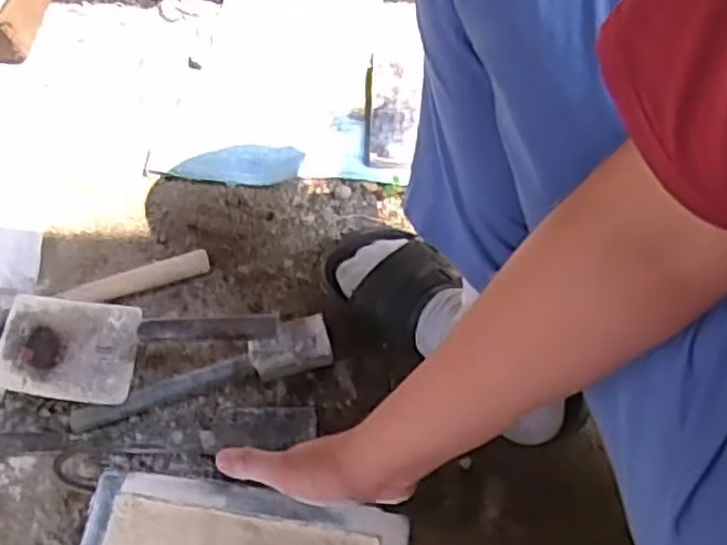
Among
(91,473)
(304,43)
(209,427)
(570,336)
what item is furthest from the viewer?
(304,43)

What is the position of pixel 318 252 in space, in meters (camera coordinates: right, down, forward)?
(-0.052, -0.024, 0.816)

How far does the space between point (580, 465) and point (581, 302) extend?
340mm

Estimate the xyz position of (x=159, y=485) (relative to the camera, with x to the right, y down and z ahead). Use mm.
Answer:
(-159, 163, 574)

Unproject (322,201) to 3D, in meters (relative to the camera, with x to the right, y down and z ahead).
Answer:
(-0.049, -0.085, 0.853)

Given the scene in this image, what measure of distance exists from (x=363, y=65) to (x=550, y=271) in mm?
571

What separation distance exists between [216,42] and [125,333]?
43.9 cm

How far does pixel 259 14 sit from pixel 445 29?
56.4 centimetres

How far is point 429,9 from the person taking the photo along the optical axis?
1.574 ft

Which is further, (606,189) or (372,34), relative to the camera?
(372,34)

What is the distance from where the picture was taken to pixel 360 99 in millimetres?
893

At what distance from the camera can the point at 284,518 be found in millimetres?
563

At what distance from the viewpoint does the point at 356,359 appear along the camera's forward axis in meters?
0.764

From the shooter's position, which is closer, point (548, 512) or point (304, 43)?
point (548, 512)

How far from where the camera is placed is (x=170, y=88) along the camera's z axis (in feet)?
3.156

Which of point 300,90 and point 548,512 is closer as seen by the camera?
point 548,512

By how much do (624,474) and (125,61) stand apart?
32.37 inches

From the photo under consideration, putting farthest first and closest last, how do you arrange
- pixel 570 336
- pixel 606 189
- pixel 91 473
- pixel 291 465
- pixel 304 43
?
1. pixel 304 43
2. pixel 91 473
3. pixel 291 465
4. pixel 570 336
5. pixel 606 189

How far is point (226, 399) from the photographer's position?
0.742 metres

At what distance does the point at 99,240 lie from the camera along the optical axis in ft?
2.709

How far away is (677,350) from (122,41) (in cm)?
83.5

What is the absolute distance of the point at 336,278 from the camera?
0.761 m

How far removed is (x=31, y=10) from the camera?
940 mm
